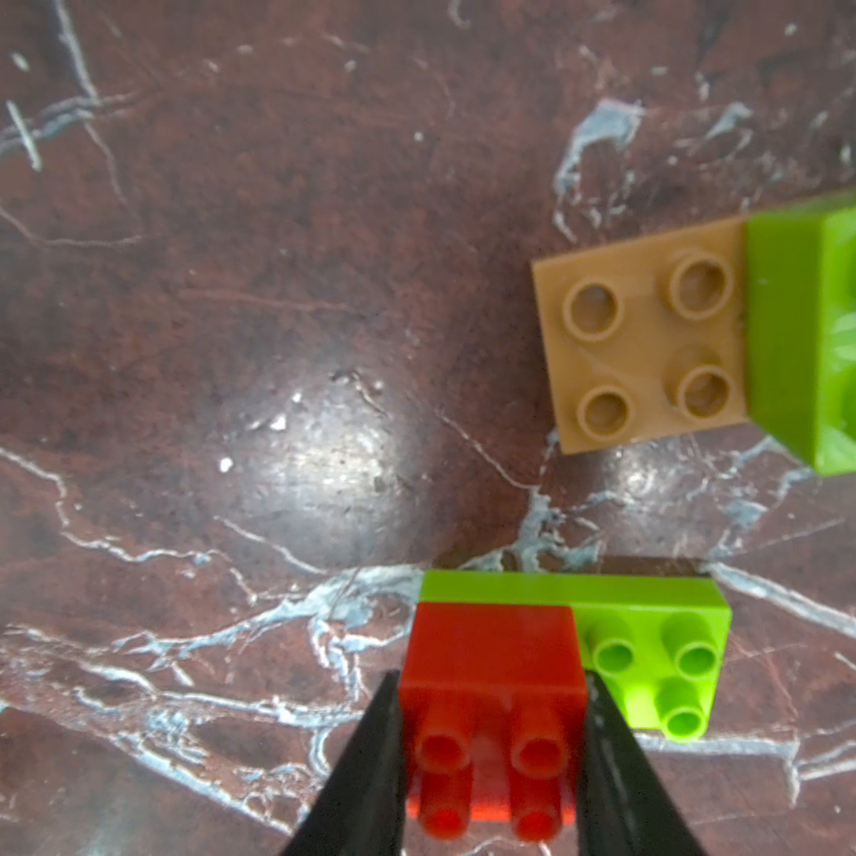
Should the TCP slide left or right to align with the lime green square brick at (653, 625)?
Right.

How far ahead along the tool axis is the lime green square brick at (653, 625) from the TCP?
0.7 cm.

What is the vertical displacement of the red lego brick at (492, 682) from the gripper axis in the gripper's own frame?
1.5 cm up.

